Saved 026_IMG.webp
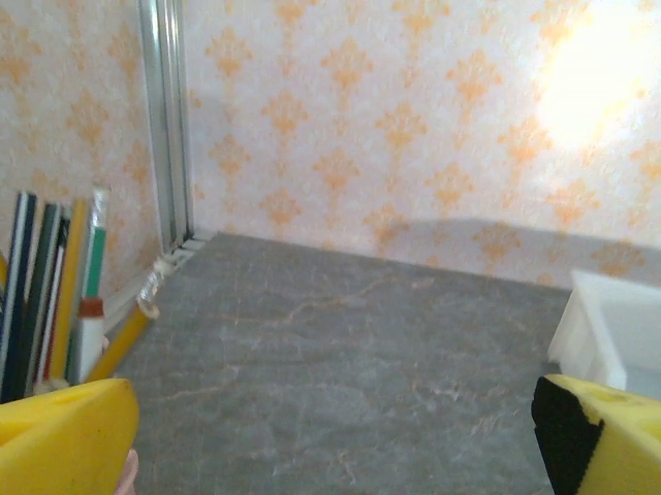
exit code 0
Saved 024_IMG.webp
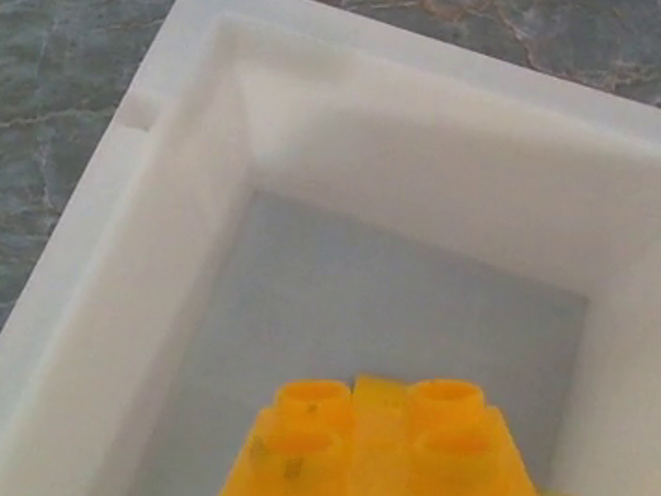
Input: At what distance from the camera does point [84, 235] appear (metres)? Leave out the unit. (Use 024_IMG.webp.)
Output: 0.126
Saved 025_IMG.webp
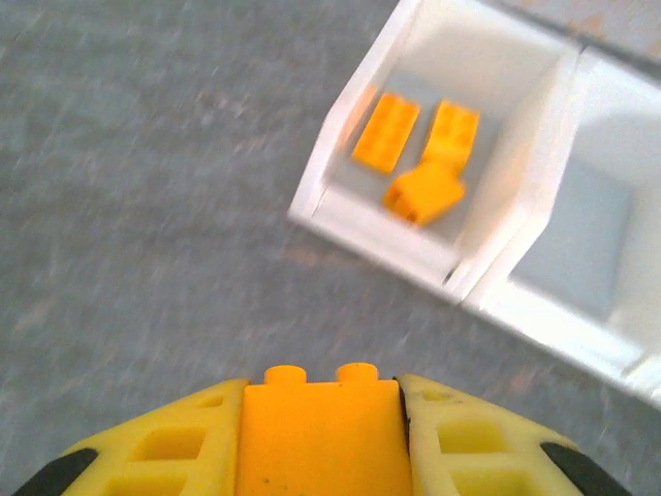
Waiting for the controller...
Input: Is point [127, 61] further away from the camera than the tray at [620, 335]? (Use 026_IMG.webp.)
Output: Yes.
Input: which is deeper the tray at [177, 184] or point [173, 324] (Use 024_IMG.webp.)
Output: point [173, 324]
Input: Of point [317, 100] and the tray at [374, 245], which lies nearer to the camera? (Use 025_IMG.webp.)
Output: tray at [374, 245]
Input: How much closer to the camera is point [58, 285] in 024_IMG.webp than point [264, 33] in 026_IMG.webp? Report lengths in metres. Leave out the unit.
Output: 0.342
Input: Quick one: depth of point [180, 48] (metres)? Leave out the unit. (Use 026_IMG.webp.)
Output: 0.484
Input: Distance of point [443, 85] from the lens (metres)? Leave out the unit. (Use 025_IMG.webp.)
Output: 0.327
